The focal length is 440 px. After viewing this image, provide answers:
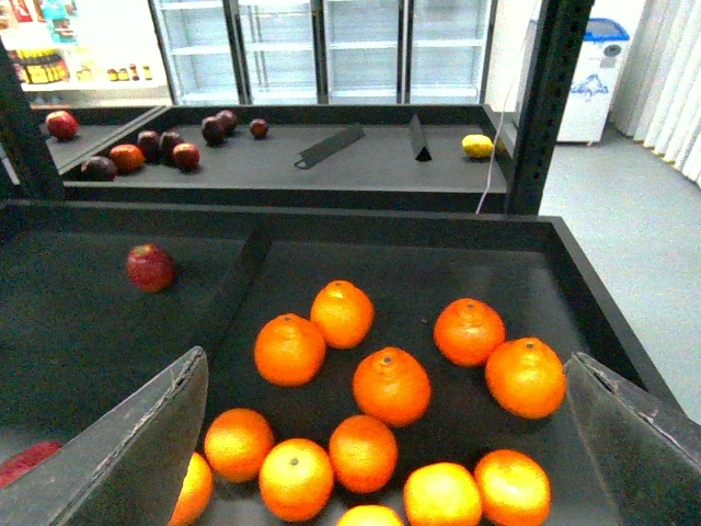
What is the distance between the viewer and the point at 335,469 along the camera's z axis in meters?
0.459

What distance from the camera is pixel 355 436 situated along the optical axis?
1.522ft

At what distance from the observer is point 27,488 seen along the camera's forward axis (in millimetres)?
60

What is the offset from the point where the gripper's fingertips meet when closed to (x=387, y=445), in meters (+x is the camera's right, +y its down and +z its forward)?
(0.031, 0.166, 0.364)

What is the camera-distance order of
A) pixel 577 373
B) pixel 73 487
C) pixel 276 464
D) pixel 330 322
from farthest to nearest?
pixel 330 322 > pixel 276 464 > pixel 577 373 > pixel 73 487

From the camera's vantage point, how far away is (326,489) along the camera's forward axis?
0.442 meters

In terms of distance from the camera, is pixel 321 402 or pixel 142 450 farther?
pixel 321 402

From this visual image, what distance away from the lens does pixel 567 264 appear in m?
0.765

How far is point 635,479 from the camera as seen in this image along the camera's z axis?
0.079 meters

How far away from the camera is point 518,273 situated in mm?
818

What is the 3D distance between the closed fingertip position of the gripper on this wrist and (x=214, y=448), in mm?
433

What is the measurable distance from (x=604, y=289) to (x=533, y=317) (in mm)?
113

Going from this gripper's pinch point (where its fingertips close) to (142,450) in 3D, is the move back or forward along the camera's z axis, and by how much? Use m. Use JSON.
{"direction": "back", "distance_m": 0.027}

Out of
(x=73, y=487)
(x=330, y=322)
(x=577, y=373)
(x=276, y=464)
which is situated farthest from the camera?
(x=330, y=322)

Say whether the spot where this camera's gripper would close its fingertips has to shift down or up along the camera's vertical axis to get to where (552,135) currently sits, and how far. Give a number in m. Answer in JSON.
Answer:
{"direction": "up", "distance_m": 0.275}

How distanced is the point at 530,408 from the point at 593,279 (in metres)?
0.308

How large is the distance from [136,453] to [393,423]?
18.90 inches

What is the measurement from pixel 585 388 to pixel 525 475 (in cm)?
39.1

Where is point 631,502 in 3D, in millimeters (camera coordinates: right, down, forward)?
(52, 43, 80)

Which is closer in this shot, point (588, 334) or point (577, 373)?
point (577, 373)

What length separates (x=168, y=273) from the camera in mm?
796

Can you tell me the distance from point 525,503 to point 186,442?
416mm

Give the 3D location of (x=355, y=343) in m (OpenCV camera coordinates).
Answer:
(0.007, 0.111, 0.648)

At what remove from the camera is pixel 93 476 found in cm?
6.3

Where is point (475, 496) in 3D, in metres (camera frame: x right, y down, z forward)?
(0.119, 0.218, 0.412)

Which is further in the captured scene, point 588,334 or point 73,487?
point 588,334

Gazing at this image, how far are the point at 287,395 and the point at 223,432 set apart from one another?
130 millimetres
